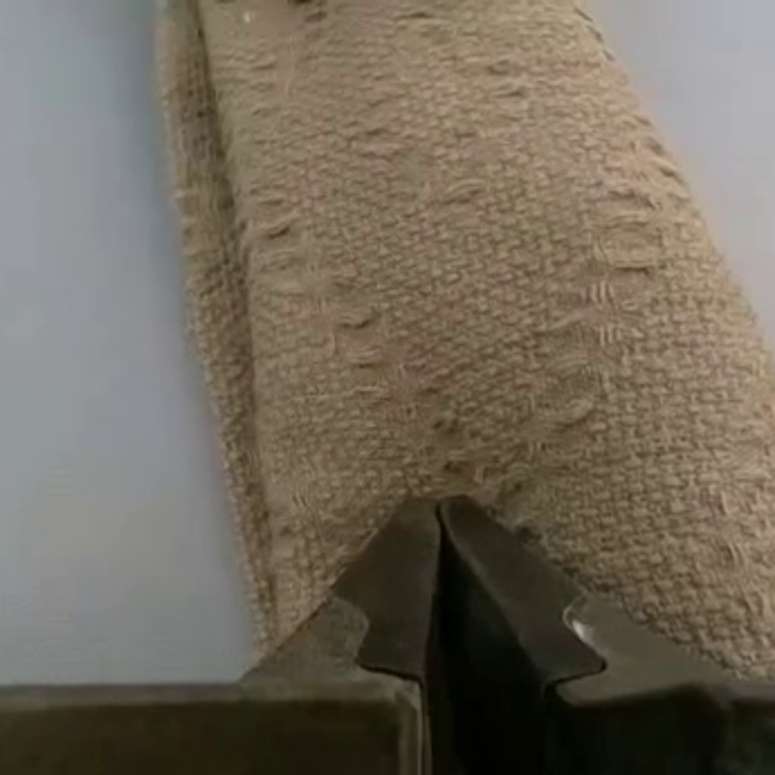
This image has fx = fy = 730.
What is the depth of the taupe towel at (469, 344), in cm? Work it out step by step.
Actual size ≈ 8.6 cm
Edge pixels: (207, 379), (748, 308)
Size in pixels = √((748 - 207)² + (379 - 308)²) = 546 px
Depth = focal length × actual size / size in pixels = 730 × 8.6 / 546 = 11.5 cm
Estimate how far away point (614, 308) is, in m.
0.108
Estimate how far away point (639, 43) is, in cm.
17.7
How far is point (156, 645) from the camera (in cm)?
10.7
